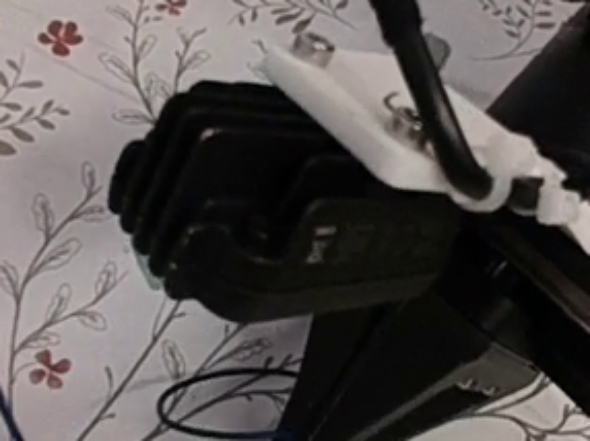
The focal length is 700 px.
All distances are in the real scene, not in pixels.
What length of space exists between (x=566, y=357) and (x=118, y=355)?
12.9 cm

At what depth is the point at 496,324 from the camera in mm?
142

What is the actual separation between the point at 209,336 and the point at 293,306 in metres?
0.117

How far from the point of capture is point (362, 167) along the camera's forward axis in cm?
9.8

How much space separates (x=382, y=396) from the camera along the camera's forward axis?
0.159 m

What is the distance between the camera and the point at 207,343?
21.3 cm

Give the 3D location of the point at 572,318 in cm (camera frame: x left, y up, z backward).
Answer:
(-5.7, -2.0, -13.7)

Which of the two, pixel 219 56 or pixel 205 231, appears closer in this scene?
pixel 205 231

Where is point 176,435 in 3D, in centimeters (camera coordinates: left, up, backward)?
(3.6, -6.3, -19.9)

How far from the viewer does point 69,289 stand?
0.693ft

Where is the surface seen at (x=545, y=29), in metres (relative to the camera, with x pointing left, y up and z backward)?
(-0.118, 0.093, -0.315)

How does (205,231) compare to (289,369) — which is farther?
(289,369)

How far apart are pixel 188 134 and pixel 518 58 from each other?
0.797 ft

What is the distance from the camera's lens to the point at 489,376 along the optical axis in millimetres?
165

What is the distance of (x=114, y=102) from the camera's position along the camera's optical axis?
0.800ft

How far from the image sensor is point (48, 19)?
0.254 meters

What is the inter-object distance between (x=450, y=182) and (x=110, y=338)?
13.7 centimetres

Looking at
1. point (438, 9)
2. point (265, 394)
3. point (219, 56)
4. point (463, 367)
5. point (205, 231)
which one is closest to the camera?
point (205, 231)

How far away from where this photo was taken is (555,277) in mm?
137

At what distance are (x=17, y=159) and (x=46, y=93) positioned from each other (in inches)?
1.10

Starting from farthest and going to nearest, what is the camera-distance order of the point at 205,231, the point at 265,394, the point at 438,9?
the point at 438,9, the point at 265,394, the point at 205,231

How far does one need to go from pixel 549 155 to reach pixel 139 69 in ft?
0.529
